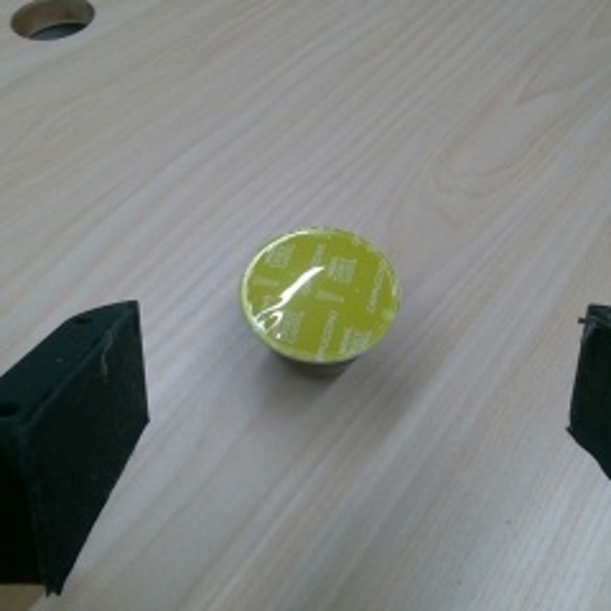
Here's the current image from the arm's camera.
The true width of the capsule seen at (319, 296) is 5.2 centimetres.
